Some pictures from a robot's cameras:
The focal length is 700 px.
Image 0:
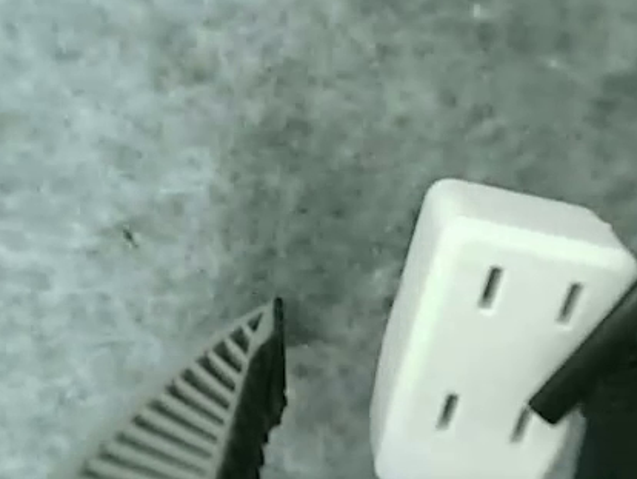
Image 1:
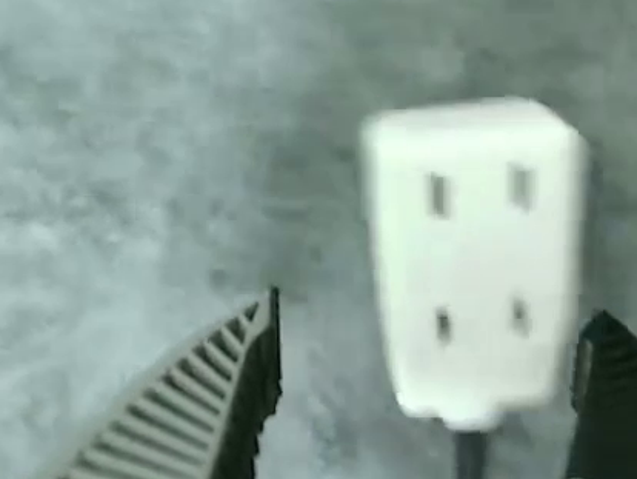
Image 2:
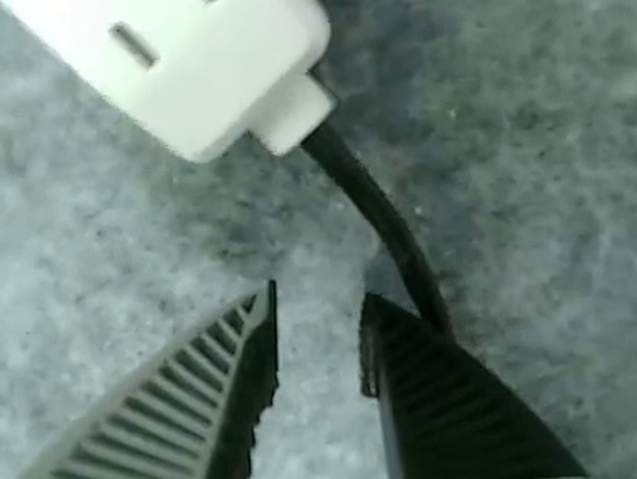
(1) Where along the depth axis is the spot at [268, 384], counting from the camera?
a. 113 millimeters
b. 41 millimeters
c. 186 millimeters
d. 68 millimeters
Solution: a
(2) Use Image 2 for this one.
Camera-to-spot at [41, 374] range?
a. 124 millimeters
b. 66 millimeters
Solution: a
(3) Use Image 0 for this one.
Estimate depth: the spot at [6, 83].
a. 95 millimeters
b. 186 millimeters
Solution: a
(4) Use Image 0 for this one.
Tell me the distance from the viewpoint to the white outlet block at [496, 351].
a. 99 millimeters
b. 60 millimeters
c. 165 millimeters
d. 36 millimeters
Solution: a
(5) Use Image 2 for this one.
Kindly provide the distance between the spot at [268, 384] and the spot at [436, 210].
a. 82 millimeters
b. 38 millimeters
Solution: b
